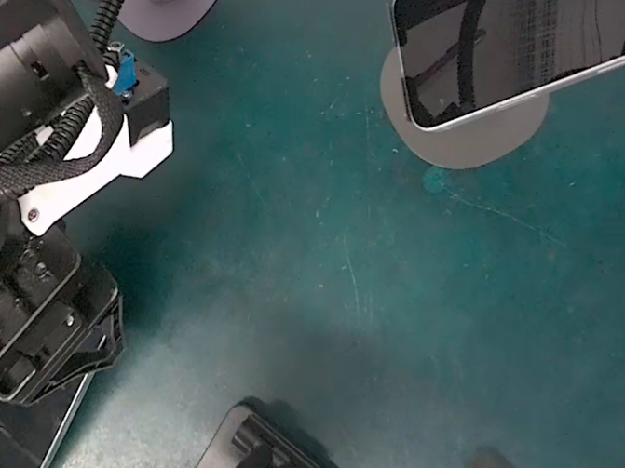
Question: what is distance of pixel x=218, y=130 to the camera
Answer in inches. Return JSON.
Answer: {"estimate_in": 15.4}

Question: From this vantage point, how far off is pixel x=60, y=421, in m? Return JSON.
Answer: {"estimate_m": 0.376}

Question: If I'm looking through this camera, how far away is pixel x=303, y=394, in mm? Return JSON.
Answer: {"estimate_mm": 367}

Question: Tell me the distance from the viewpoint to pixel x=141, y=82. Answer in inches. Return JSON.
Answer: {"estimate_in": 11.1}

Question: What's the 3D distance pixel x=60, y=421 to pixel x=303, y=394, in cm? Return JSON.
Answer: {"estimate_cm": 14.8}

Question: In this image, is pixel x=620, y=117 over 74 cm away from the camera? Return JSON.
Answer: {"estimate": false}

